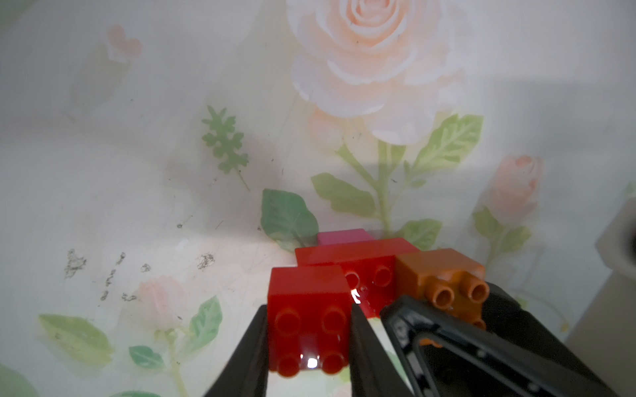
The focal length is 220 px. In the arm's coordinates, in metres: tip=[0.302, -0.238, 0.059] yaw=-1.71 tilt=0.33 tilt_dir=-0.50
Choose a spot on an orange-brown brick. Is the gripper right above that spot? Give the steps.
Orange-brown brick: at (440, 276)
Going straight down, the gripper lands at: (311, 318)
Error right in the picture ≈ 0.055 m
Error up in the picture ≈ 0.016 m
Picture right, in the arm's axes = (cos(yaw), sin(yaw)) = (cos(-1.71), sin(-1.71)) = (-0.139, -0.990)
Picture up, in the arm's axes = (-sin(yaw), cos(yaw)) = (0.990, -0.139)
Move = error right × picture right + error up × picture up = 0.055 × (-0.139, -0.990) + 0.016 × (0.990, -0.139) = (0.008, -0.057) m
Goal = tip + move = (0.302, -0.238) + (0.008, -0.057) = (0.310, -0.295) m
Length of the move = √(0.008² + (-0.057)²) = 0.058 m
Lined up (within 0.02 m)? 0.058 ≥ 0.02, so no
